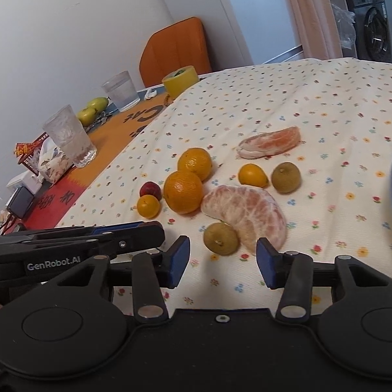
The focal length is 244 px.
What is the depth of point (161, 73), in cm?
114.8
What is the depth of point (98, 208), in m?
0.314
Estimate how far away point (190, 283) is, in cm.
18.3
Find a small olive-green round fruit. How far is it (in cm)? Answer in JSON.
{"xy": [221, 238], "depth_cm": 18.7}
